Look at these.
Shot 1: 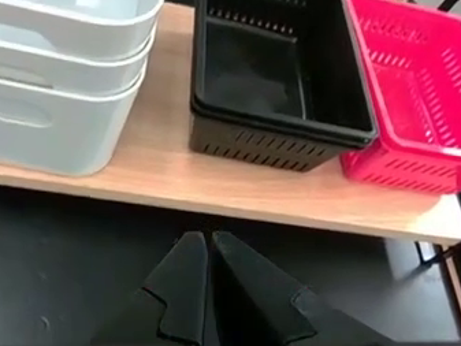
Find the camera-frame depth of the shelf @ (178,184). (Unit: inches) 11 in
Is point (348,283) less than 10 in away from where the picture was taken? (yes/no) no
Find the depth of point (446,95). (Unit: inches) 15 in
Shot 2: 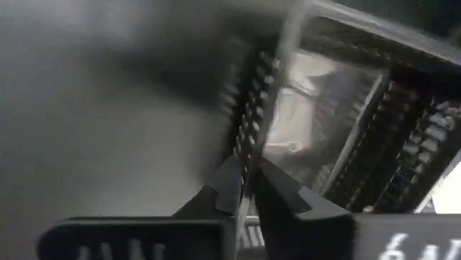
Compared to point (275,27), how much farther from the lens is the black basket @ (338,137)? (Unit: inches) 2 in
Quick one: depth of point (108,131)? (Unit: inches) 5 in
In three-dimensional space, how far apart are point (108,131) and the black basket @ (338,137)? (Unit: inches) 6 in
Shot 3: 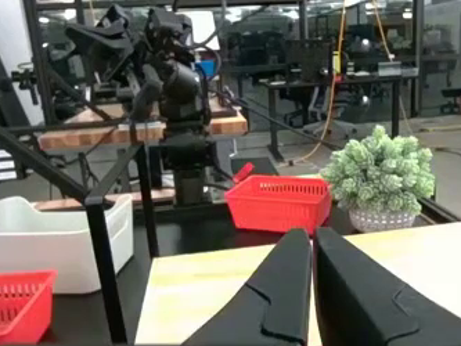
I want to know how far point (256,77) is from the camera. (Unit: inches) 184 in
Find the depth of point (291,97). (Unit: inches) 181 in
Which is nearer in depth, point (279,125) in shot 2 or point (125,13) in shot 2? point (125,13) in shot 2
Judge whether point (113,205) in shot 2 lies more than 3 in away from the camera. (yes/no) yes
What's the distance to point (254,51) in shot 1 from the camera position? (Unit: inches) 14 in
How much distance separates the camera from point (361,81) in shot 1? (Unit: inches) 12 in
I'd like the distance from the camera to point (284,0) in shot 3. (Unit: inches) 180 in
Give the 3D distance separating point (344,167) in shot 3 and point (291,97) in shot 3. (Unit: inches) 161 in
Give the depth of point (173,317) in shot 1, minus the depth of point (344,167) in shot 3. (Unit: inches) -21 in
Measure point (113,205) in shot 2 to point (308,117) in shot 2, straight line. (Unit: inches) 6 in
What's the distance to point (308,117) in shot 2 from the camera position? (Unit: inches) 6 in
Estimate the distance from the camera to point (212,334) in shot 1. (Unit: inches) 11 in
